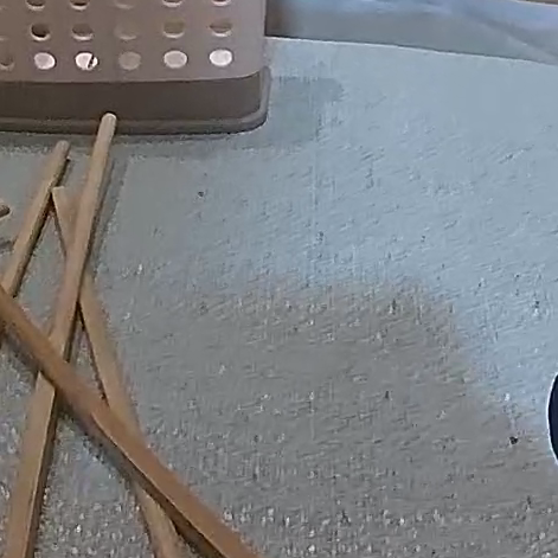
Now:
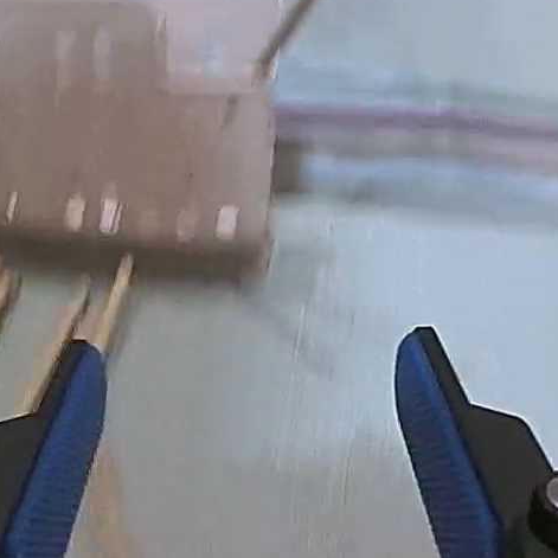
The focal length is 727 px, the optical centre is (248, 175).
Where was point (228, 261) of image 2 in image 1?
[220, 104]
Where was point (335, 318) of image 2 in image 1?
[353, 159]
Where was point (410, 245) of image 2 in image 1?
[423, 78]
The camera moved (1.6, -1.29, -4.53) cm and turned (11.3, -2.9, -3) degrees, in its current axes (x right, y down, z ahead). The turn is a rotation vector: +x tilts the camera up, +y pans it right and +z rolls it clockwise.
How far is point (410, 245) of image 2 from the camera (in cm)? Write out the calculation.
In image 1: (423, 78)
Lens distortion: small
With the camera's turn undone = (423, 78) rotated by (-11.3, 2.9, 3) degrees = (463, 232)
Parallax in x = 463 - 410 = 53 px
Pixels from centre = 463 - 248 = 215 px
Depth = (focal length * move right - pixels from centre * move ahead) / parallax = (727 * 1.6 - 215 * (-4.53)) / 53 = (1163.2 - (-973.95)) / 53 = 2137.15 / 53 = 40.3 cm
